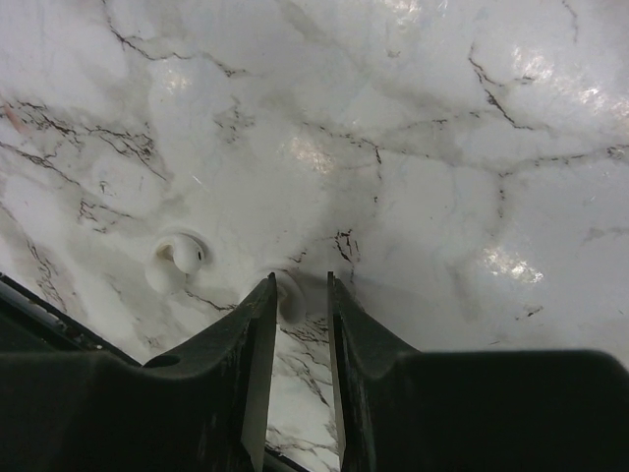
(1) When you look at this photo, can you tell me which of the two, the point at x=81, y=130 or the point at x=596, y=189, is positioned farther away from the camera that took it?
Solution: the point at x=81, y=130
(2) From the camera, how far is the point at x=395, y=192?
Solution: approximately 13.4 centimetres
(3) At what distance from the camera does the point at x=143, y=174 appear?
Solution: approximately 15.9 centimetres
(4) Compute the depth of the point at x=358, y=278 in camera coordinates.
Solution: approximately 15.0 centimetres
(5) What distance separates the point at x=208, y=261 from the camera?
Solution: approximately 16.7 centimetres
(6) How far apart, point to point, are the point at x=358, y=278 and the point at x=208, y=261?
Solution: approximately 6.5 centimetres
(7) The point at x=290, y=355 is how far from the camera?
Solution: approximately 17.4 centimetres
